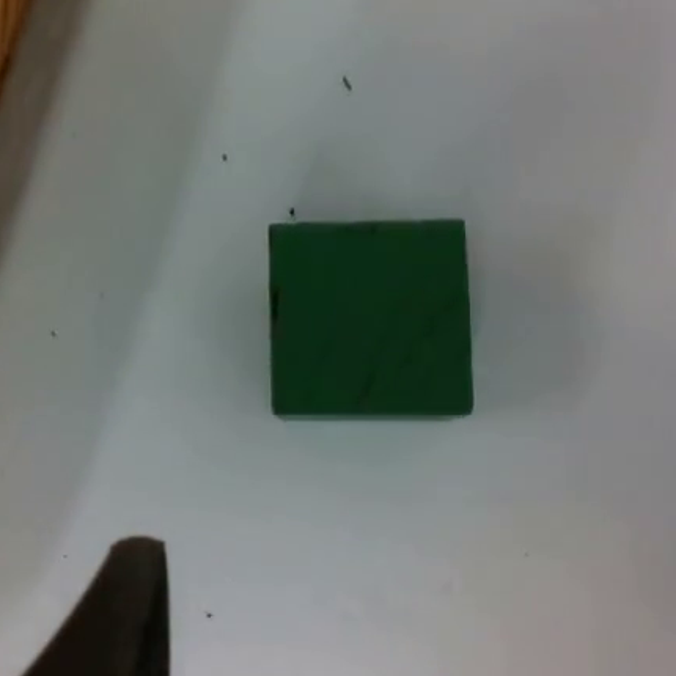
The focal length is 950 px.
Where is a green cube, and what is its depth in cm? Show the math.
Pixel: (370, 297)
Edge pixels: (270, 320), (468, 318)
Apparent size = √((468 − 270)² + (320 − 318)²) = 198 px
Physical size ≈ 4.8 cm
Distance from the camera = focal length × physical size ÷ apparent size = 950 × 4.8 ÷ 198 = 23.0 cm
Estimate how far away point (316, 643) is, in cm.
27.6
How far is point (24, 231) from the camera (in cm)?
30.3
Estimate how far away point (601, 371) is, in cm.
27.7
